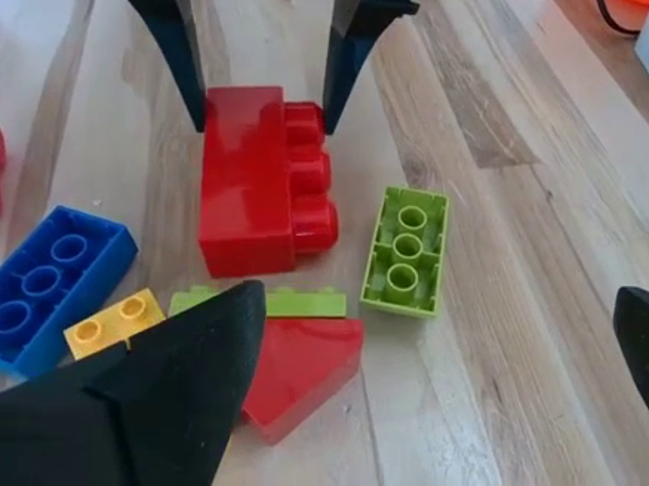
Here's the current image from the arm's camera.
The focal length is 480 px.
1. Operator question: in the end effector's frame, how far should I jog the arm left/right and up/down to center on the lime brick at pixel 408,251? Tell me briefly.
Move the gripper 0.2 inches left and 1.3 inches down.
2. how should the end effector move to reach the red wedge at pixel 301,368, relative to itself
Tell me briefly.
Estimate: 1.7 inches left, 2.0 inches down and 1.7 inches forward.
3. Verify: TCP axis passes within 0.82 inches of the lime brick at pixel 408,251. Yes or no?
No
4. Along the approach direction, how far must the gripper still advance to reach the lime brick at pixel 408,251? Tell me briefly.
Around 4.1 inches to go.
